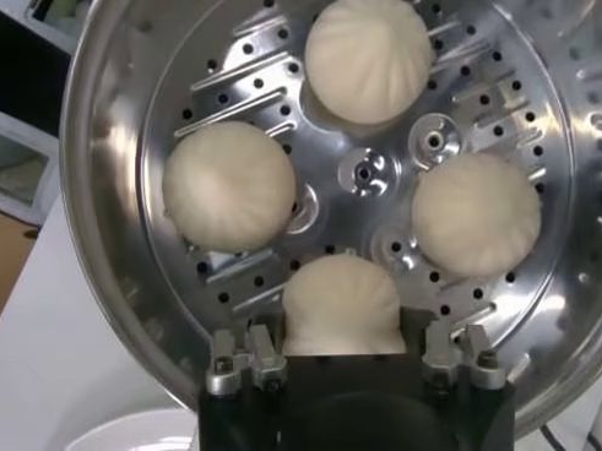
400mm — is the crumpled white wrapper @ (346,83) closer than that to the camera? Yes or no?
no crumpled white wrapper in this image

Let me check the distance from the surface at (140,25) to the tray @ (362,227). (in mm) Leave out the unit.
167

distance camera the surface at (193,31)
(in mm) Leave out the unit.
256

